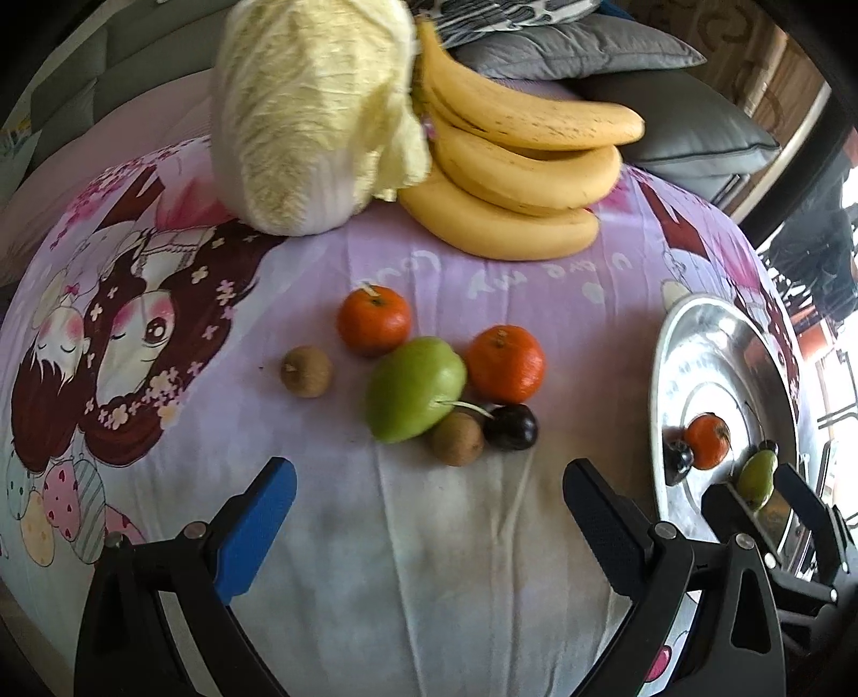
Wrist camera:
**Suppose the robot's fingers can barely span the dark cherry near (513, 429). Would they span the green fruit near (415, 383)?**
No

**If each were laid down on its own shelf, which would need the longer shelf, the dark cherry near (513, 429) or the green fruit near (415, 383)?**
The green fruit

